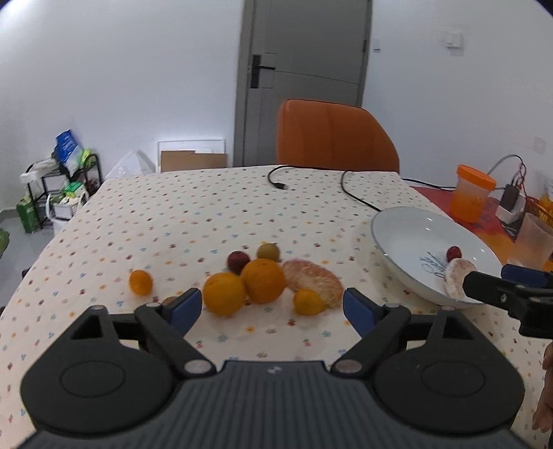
Please identify which of the dark red fruit at pixel (238, 260) and the small orange fruit at pixel (307, 301) is nearest the camera.
the small orange fruit
Kindly provide the distance between the peeled pomelo segment at pixel (312, 278) and the small orange fruit at pixel (307, 301). No need to be exact.
3 cm
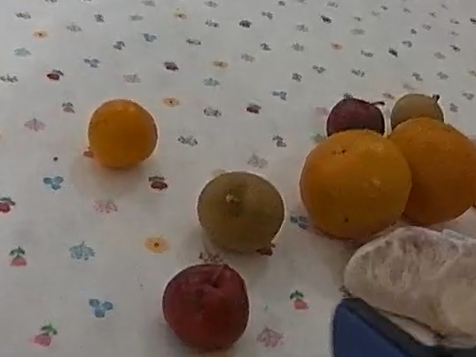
Please identify which of the small red apple at pixel (204, 306) and the brownish-green fruit at pixel (240, 211) is nearest the camera.
the small red apple
Kindly provide the distance between the small red apple at pixel (204, 306) and the brownish-green fruit at pixel (240, 211). No need to be exact.
4 cm
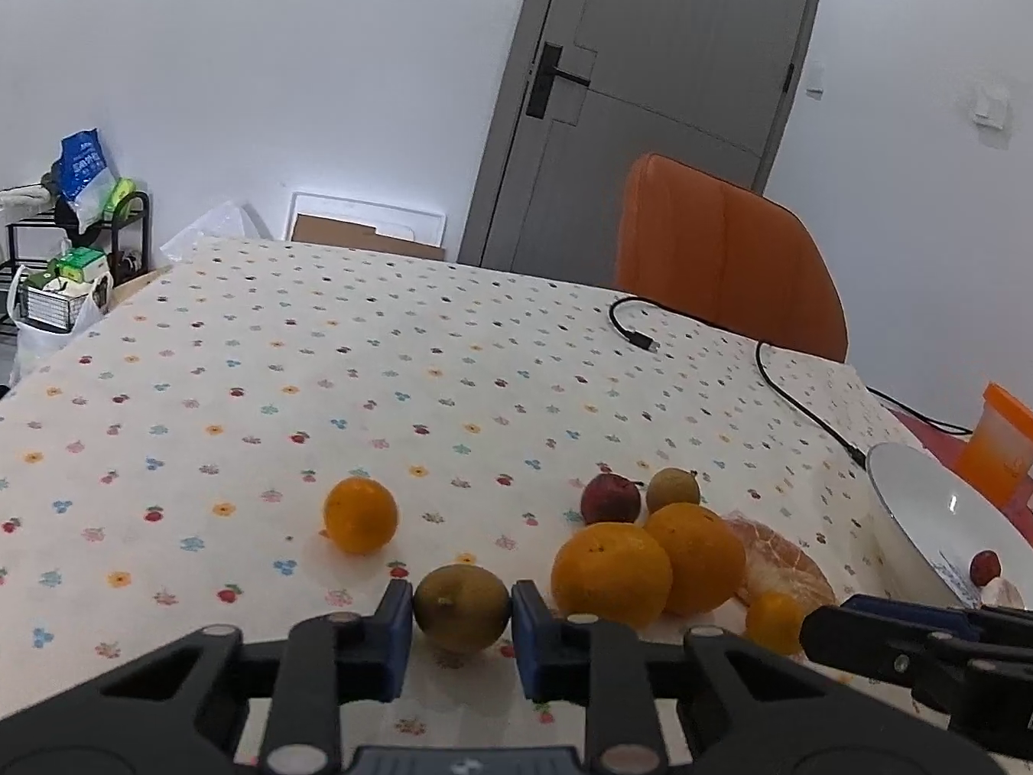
Please identify which of the lone orange at pixel (361, 515) and the brownish-green round fruit at pixel (462, 610) is nearest the camera.
the brownish-green round fruit
Kindly provide the distance between the lone orange at pixel (361, 515) and the orange chair at pixel (724, 255). No need to be exact.
69 cm
